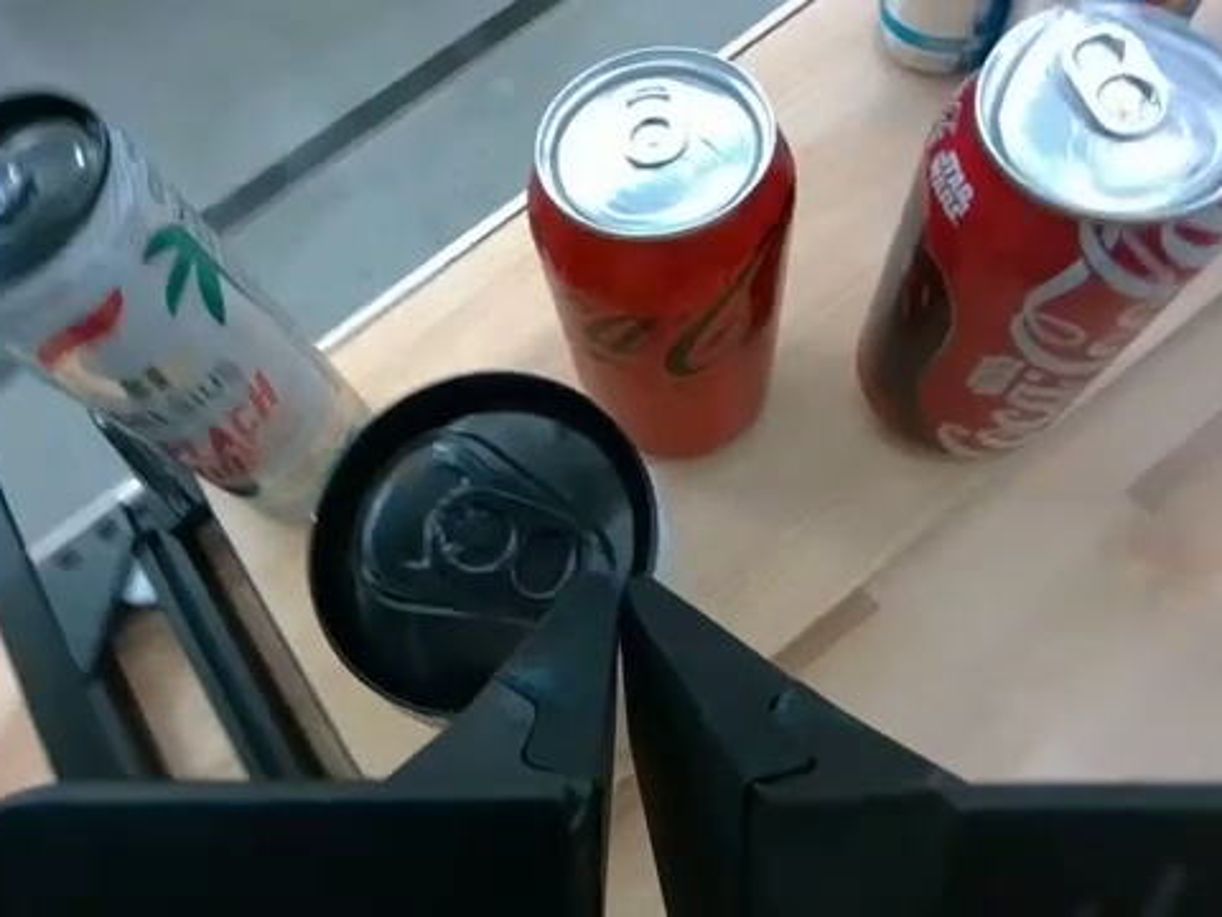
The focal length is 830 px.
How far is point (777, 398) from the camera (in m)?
0.29
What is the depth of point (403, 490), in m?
0.13
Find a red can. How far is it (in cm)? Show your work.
Pixel: (663, 182)
Edge pixels: (540, 252), (785, 252)
Span in the image = 785 - 540 = 245 px
Real span ≈ 5.8 cm
Depth = focal length * real span / span in the image = 830 * 5.8 / 245 = 19.6 cm
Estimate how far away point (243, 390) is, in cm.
22.2
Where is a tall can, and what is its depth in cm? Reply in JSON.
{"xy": [57, 253], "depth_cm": 16.6}
